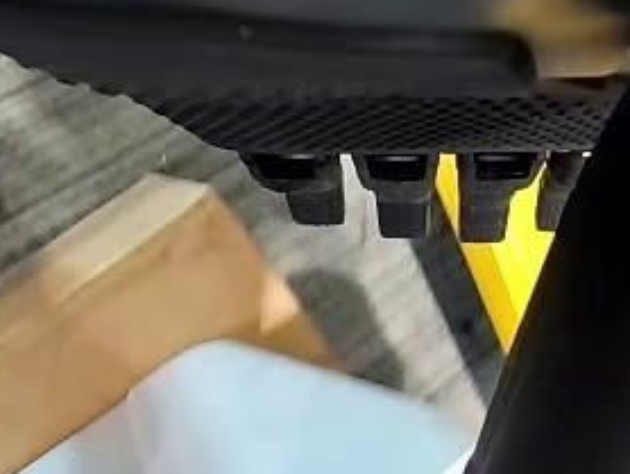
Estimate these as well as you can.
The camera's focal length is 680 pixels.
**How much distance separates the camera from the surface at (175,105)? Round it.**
It's roughly 0.09 metres from the lens.

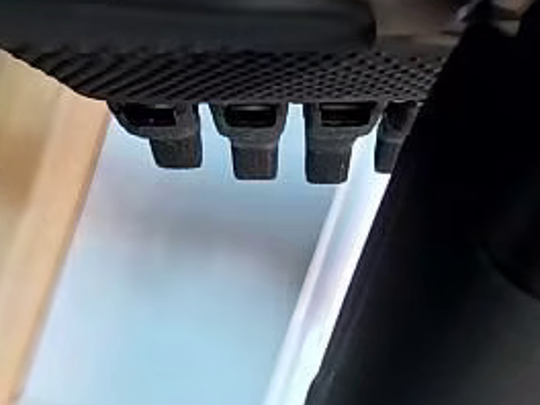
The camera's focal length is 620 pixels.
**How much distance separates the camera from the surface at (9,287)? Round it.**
It's roughly 0.53 metres from the lens.

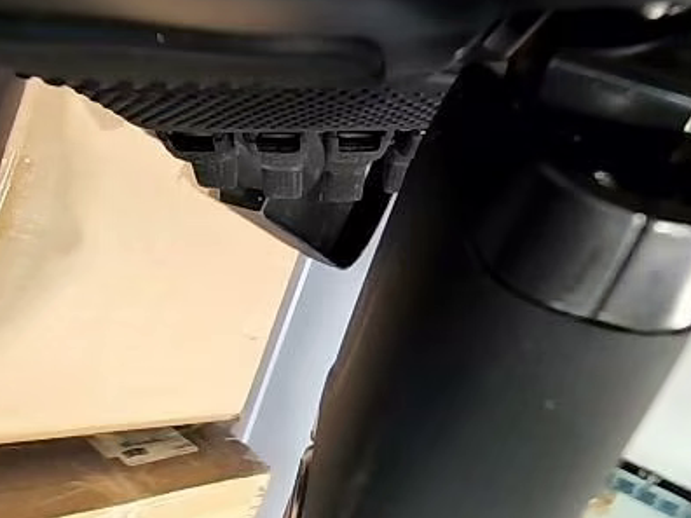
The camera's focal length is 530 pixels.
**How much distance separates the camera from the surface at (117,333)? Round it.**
It's roughly 0.34 metres from the lens.

